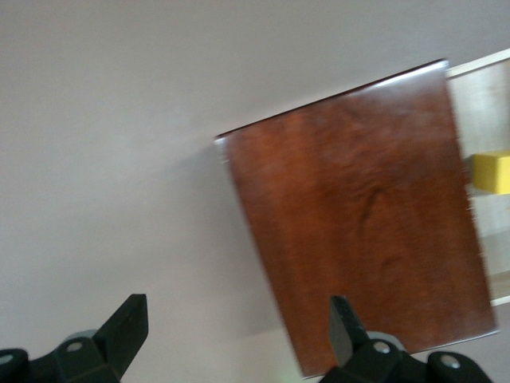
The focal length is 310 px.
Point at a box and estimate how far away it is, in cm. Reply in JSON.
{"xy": [358, 215], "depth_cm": 36.1}
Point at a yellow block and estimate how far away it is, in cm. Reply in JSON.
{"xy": [490, 171], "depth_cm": 51.2}
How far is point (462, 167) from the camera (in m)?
0.34
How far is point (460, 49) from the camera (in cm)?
51.0
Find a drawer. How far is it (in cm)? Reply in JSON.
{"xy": [482, 104], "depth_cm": 52.6}
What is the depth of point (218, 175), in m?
0.58
